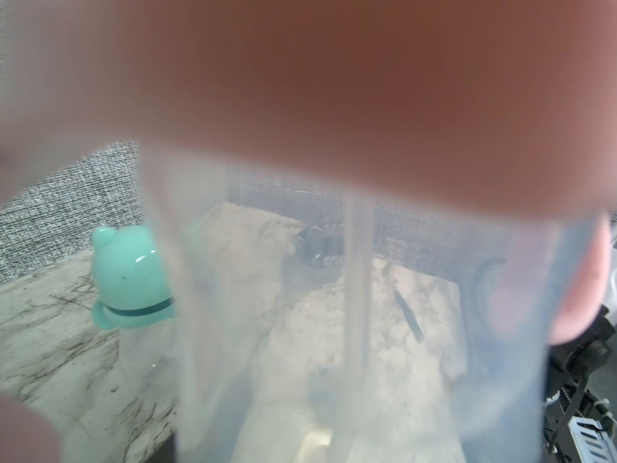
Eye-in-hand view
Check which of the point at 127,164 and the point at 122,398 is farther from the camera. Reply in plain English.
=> The point at 127,164 is deeper.
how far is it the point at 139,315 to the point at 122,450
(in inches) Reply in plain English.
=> I'd say 5.0 inches.
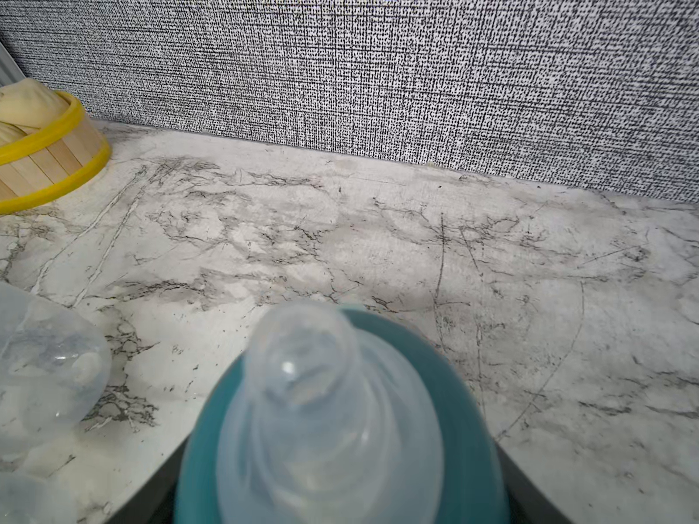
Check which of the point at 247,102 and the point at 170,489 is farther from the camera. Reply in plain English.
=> The point at 247,102 is deeper.
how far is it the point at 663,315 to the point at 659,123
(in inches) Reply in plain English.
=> I'd say 6.5 inches.
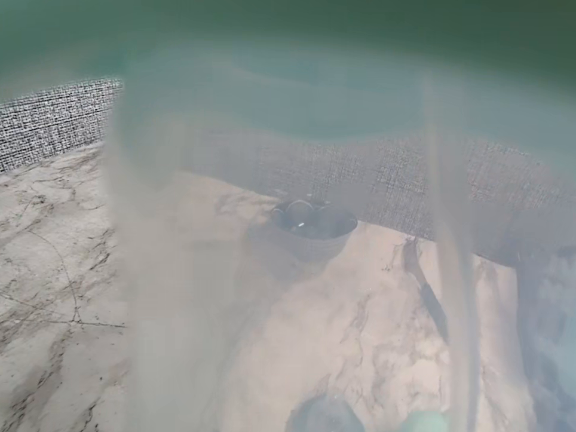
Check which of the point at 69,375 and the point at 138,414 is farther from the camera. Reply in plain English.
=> The point at 69,375 is deeper.
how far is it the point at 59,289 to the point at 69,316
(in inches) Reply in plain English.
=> I'd say 1.4 inches.
